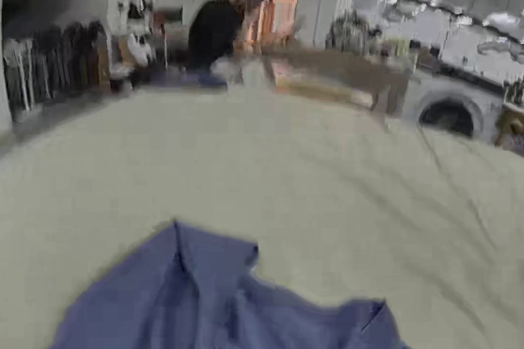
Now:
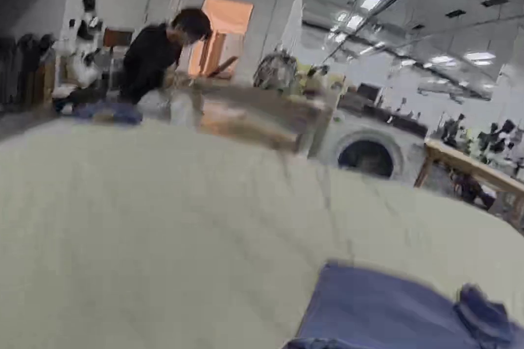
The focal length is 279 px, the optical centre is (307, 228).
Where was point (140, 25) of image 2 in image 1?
[192, 0]
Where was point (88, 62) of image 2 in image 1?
[142, 41]
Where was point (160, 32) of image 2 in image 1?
[222, 1]
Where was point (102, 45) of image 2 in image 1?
[153, 24]
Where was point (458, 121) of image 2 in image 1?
[523, 81]
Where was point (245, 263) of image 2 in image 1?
[391, 220]
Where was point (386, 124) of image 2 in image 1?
[464, 84]
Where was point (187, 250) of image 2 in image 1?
[333, 208]
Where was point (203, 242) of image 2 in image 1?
[345, 200]
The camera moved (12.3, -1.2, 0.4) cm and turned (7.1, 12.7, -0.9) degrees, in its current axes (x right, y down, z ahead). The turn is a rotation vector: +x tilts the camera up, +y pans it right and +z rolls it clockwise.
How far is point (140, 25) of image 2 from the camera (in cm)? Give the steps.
In image 1: (192, 0)
Lens distortion: too large to triangulate
Estimated depth ≈ 404.3 cm
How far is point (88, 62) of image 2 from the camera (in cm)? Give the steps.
In image 1: (142, 41)
Lens distortion: too large to triangulate
Estimated depth ≈ 232.8 cm
